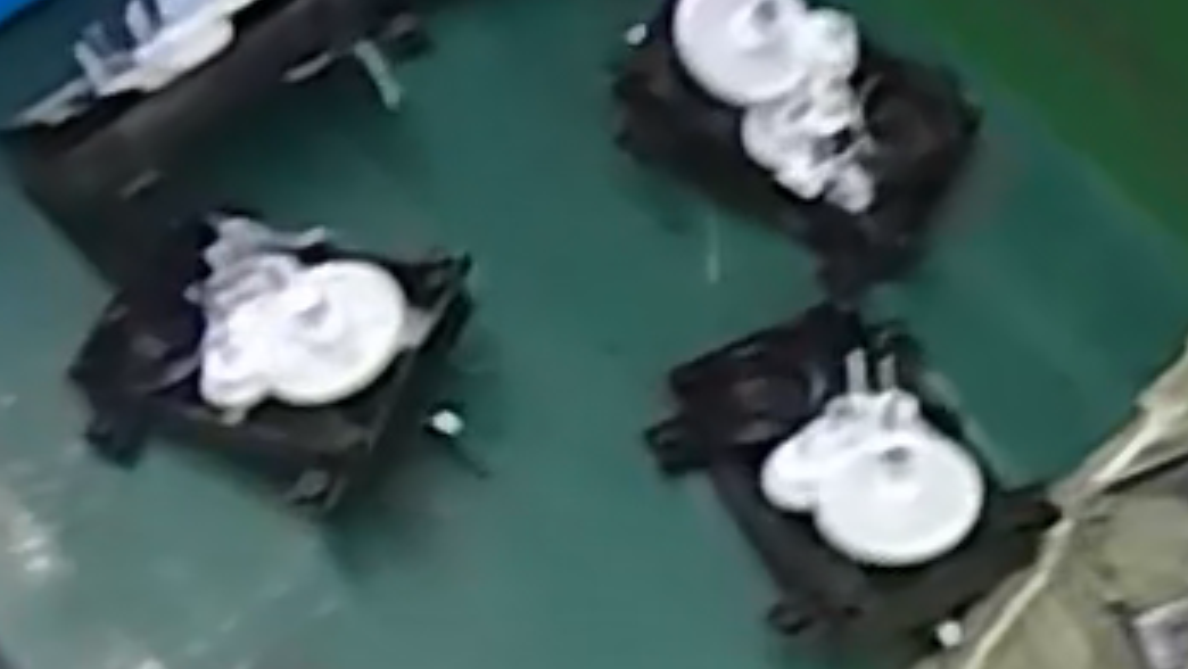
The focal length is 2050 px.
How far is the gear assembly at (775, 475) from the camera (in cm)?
56.5
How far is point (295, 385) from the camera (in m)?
0.545
